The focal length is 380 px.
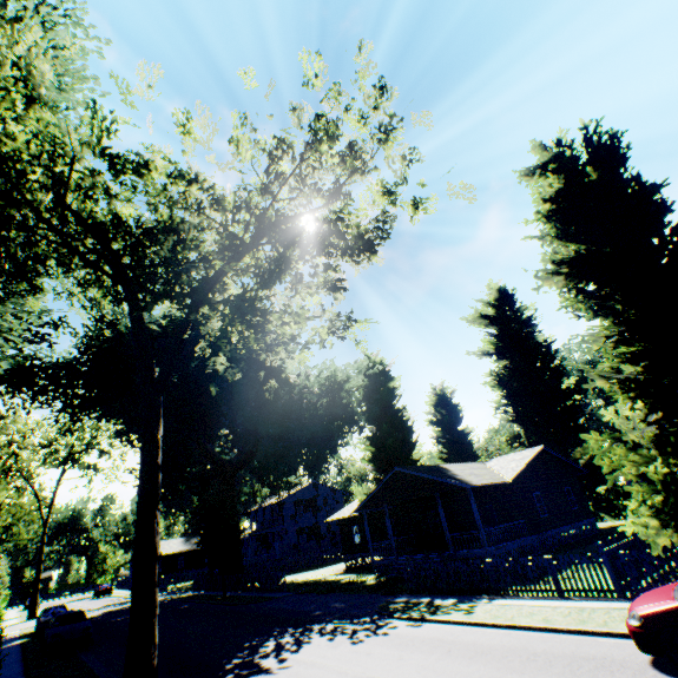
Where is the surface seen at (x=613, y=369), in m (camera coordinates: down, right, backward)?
(1.10, 9.54, -13.21)

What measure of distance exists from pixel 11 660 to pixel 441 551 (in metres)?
24.4

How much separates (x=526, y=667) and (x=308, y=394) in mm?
31113

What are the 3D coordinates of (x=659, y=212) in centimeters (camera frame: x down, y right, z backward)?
(-401, 1027, -1231)

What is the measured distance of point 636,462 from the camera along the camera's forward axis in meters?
12.2

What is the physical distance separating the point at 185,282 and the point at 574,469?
35676 millimetres

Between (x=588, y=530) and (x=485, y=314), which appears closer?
(x=588, y=530)

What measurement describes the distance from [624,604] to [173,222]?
1599 centimetres

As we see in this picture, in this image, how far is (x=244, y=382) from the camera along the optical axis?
107ft

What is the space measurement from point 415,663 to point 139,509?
8.01m

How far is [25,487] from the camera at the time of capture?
45.6 m

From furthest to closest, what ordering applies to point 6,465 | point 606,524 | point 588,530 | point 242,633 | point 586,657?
point 6,465
point 606,524
point 588,530
point 242,633
point 586,657

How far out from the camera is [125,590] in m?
61.7

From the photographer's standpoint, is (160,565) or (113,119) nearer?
(113,119)

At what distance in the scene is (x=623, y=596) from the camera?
11.8 meters

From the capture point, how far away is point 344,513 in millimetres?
37652

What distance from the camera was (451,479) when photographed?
2336cm

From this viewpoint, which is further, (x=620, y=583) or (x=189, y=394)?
(x=189, y=394)

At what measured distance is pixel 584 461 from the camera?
35432 millimetres

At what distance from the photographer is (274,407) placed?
1246 inches

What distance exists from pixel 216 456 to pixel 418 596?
26.3 m

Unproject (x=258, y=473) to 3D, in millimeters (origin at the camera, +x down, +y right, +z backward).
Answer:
(15030, -8953, -41505)

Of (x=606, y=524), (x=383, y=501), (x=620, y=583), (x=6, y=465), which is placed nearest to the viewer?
(x=620, y=583)
